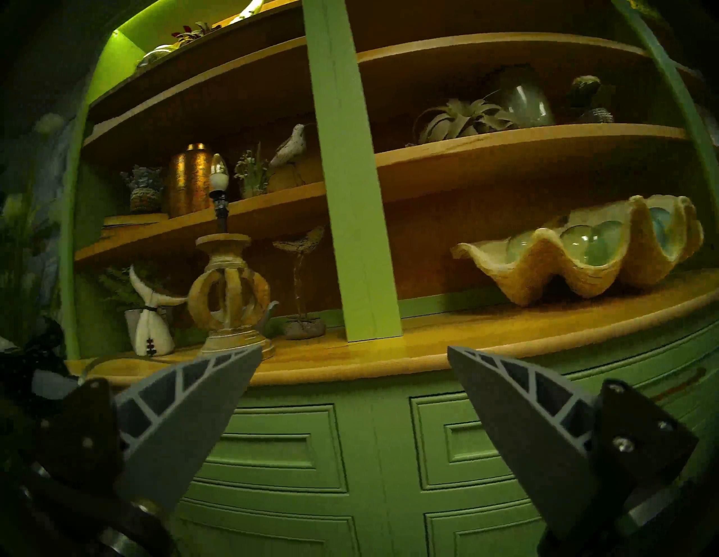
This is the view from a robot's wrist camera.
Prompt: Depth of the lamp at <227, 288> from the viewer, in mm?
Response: I'd estimate 454 mm.

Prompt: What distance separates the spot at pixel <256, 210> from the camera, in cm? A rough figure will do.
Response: Its depth is about 58 cm.

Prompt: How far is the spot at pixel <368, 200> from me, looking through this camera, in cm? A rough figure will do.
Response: Roughly 50 cm.

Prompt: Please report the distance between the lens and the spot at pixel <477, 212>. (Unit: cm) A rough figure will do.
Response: The camera is 73 cm from the spot at pixel <477, 212>.

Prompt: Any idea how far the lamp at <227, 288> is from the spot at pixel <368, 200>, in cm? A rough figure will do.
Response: Around 30 cm, point to point.

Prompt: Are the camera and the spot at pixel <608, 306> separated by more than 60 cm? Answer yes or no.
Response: No

